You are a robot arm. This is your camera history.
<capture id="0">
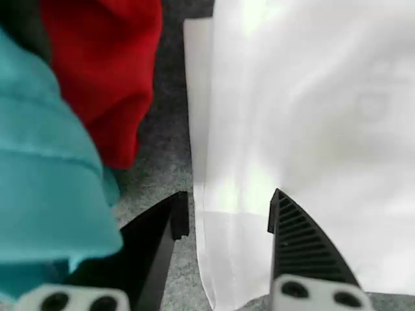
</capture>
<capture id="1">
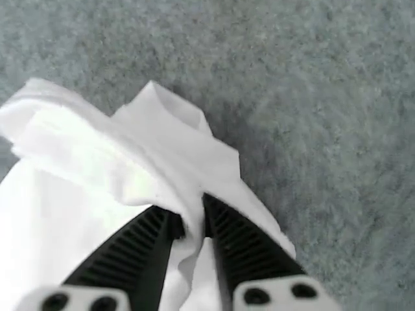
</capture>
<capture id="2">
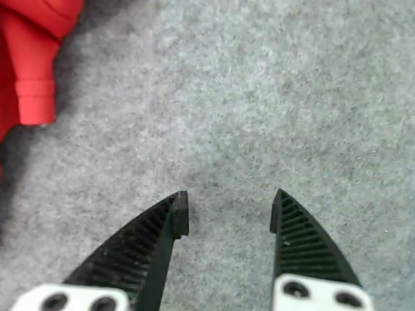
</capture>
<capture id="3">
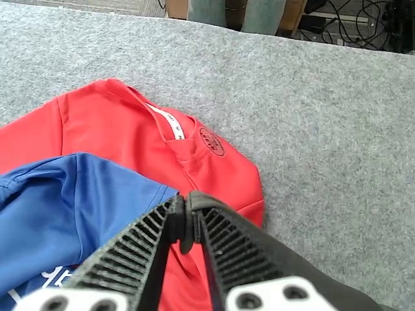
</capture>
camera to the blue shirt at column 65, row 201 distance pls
It's 9.9in away.

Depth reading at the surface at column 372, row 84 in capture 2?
About 5.8in from the camera.

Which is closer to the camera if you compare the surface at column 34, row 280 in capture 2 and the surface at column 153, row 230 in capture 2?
The surface at column 153, row 230 in capture 2 is closer to the camera.

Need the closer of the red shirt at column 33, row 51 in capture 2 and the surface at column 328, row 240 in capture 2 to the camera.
Pretty sure it's the surface at column 328, row 240 in capture 2.

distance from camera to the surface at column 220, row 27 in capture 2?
About 5.6in from the camera.

